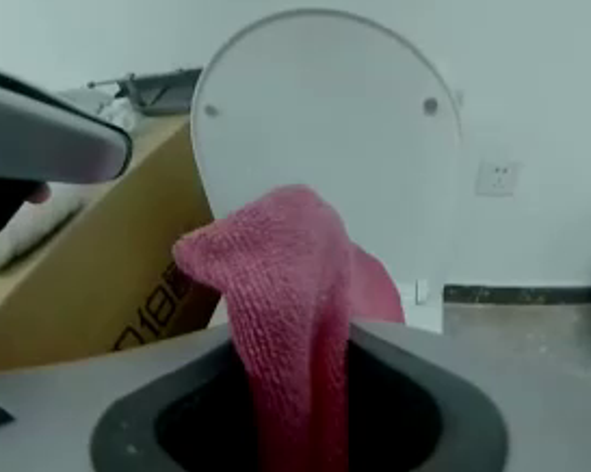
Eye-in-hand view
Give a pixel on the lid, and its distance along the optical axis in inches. [319, 135], 15.1 inches
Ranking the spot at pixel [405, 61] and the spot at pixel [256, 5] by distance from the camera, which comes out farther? the spot at pixel [256, 5]
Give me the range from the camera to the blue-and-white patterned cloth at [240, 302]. not in this picture
